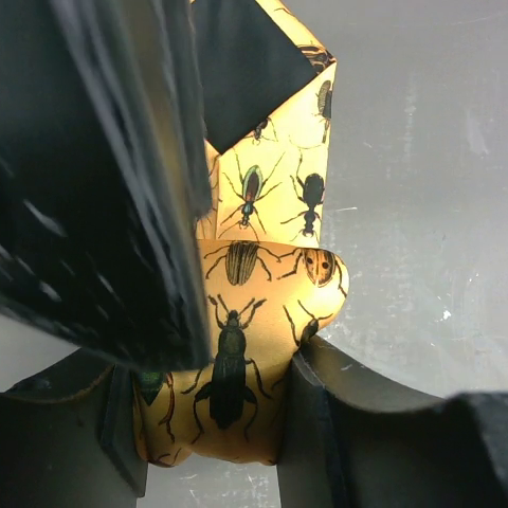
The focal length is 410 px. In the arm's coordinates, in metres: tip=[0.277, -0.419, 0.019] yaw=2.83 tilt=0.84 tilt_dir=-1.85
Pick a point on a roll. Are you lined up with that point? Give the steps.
Roll: at (268, 286)
Going straight down, the gripper lands at: (212, 307)
Error right in the picture ≈ 0.016 m
Error up in the picture ≈ 0.013 m
Picture right, in the arm's axes = (cos(yaw), sin(yaw)) = (cos(2.83), sin(2.83)) = (-0.952, 0.307)
Picture up, in the arm's axes = (-sin(yaw), cos(yaw)) = (-0.307, -0.952)
Move = error right × picture right + error up × picture up = 0.016 × (-0.952, 0.307) + 0.013 × (-0.307, -0.952) = (-0.019, -0.007) m
New position = tip + move = (0.277, -0.419) + (-0.019, -0.007) = (0.258, -0.426) m
Distance to move = √((-0.019)² + (-0.007)²) = 0.02025 m
Lined up (within 0.02 m)? 0.02025 ≥ 0.02, so no
